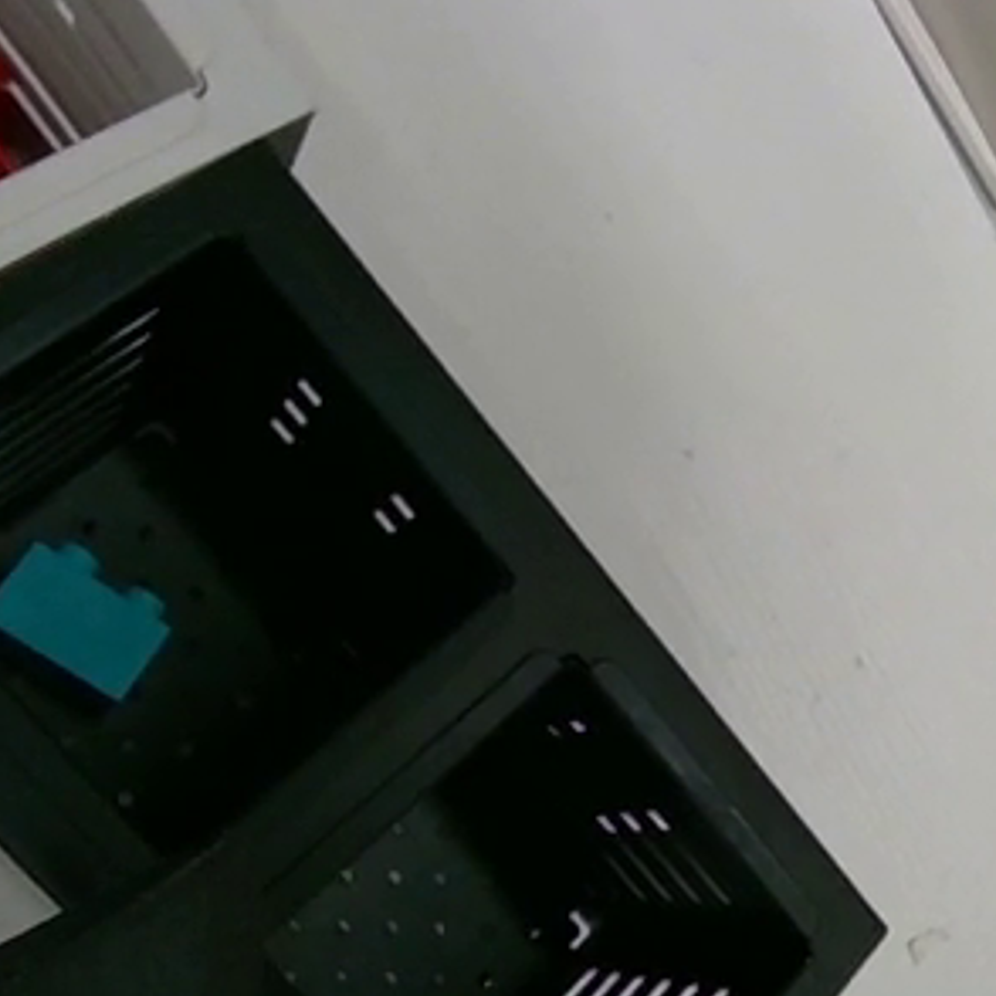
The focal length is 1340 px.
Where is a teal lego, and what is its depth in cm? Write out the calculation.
Position in the image: (76, 618)
Opposite edges: (11, 569), (151, 663)
Apparent span = √((151 - 11)² + (663 - 569)²) = 169 px
True span ≈ 3.2 cm
Depth = focal length · true span / apparent span = 1340 · 3.2 / 169 = 25.4 cm
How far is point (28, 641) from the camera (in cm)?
26.4
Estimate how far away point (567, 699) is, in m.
0.259
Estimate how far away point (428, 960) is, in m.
0.334
